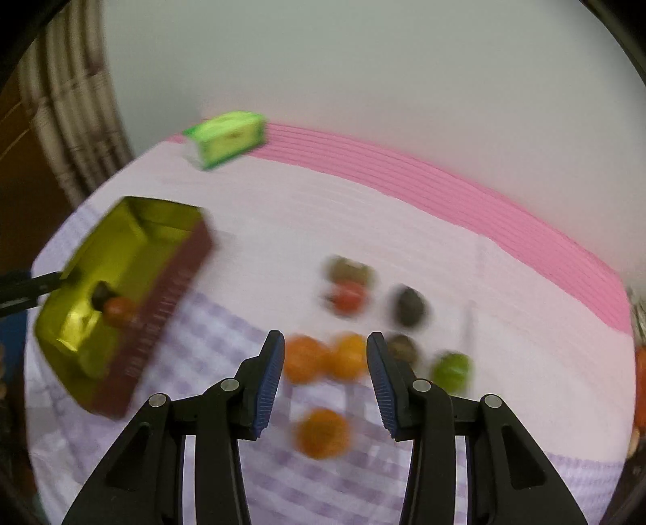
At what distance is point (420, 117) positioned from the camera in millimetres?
343

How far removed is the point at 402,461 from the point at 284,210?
302 mm

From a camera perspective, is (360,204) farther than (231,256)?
Yes

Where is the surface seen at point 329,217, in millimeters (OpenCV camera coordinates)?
(6, -69, 304)

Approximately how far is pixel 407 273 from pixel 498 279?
130mm

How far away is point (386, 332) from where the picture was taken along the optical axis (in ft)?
0.722

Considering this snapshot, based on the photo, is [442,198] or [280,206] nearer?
[280,206]

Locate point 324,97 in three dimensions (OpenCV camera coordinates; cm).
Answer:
(0.0, -33.9, 39.4)

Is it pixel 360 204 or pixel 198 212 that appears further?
pixel 360 204

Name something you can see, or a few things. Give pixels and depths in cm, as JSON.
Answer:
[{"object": "checked purple cloth", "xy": [226, 331], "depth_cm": 21.1}, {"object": "round orange fruits", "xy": [323, 433], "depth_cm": 14.2}, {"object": "green cardboard box", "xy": [228, 137], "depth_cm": 35.4}]

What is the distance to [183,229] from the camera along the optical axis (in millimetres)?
272

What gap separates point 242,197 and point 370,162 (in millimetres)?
219

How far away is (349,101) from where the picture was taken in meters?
0.379

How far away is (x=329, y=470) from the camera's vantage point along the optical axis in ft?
0.487

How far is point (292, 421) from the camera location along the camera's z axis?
0.171m

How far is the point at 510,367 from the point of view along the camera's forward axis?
193mm

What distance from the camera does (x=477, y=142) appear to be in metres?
0.321

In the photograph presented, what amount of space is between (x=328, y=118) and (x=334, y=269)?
358mm
